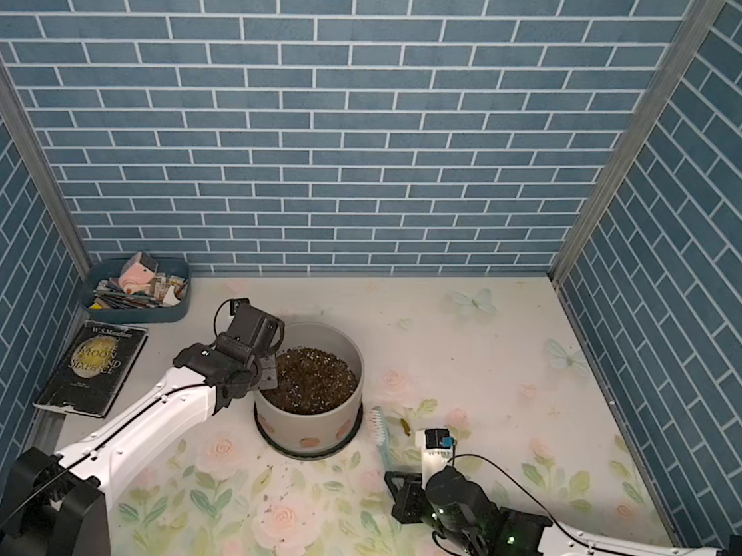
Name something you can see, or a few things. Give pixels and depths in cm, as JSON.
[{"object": "white ceramic pot with soil", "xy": [318, 403], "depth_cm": 88.5}, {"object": "black book gold cover", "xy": [90, 376], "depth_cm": 101.9}, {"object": "teal stationery tray", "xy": [118, 291], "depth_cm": 114.8}]
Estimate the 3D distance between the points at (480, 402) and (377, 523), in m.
0.33
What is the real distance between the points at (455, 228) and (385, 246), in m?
0.17
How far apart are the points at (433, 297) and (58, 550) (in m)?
0.97
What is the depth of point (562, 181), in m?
1.06
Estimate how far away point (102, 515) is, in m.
0.44
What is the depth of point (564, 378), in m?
1.06
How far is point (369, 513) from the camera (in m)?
0.86
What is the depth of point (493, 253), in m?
1.23
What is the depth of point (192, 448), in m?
0.94
